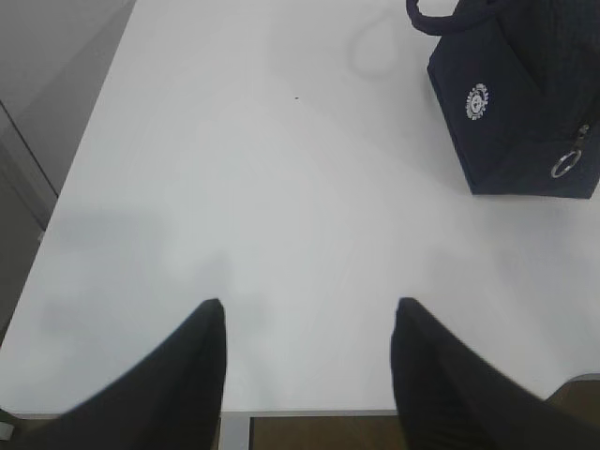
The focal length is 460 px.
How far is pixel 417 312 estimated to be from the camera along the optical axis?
4.25 inches

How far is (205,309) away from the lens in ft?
0.364

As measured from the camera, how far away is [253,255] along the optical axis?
372 mm

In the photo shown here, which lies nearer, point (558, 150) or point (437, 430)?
point (437, 430)

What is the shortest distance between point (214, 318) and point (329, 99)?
17.22 inches

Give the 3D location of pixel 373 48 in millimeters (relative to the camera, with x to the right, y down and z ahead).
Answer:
(90, -209, 589)

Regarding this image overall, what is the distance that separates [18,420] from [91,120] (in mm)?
281

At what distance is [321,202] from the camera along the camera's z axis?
0.415 meters

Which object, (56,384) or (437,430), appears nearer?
(437,430)

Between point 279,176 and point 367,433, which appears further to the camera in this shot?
point 279,176

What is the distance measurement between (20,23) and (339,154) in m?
0.492

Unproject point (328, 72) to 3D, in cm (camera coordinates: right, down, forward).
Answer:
(3.1, -16.6, 54.7)

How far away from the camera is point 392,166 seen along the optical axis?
452 mm

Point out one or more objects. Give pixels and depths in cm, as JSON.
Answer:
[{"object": "bag", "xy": [516, 104], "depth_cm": 35.3}]

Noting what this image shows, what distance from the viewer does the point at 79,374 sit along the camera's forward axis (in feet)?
0.995

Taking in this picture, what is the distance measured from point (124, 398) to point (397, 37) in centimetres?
61.6

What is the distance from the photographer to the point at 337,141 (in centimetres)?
47.0

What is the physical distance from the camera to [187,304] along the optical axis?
0.341 meters
